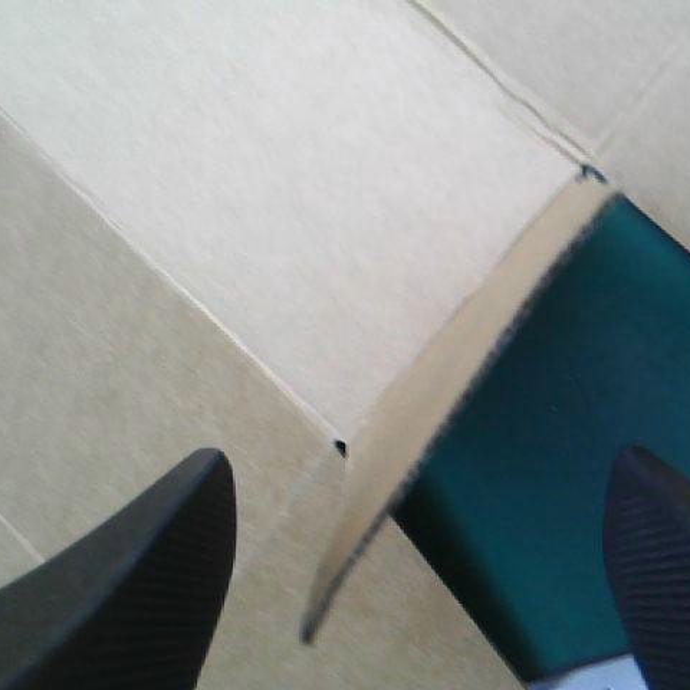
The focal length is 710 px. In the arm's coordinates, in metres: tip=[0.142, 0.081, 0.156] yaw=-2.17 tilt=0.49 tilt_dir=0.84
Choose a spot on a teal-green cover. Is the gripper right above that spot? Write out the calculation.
Teal-green cover: at (636, 348)
Spot straight below the gripper: (542, 365)
Error right in the picture ≈ 0.022 m
Error up in the picture ≈ 0.009 m
Picture right, in the arm's axes = (cos(yaw), sin(yaw)) = (cos(-2.17), sin(-2.17)) = (-0.564, -0.826)
Picture up, in the arm's axes = (-sin(yaw), cos(yaw)) = (0.826, -0.564)
Move = error right * picture right + error up * picture up = 0.022 * (-0.564, -0.826) + 0.009 * (0.826, -0.564) = (-0.005, -0.023) m
New position = tip + move = (0.142, 0.081) + (-0.005, -0.023) = (0.137, 0.058) m
Distance to move = sqrt((-0.005)^2 + (-0.023)^2) = 0.024 m
Lined up (within 0.02 m)? 0.024 >= 0.02, so no
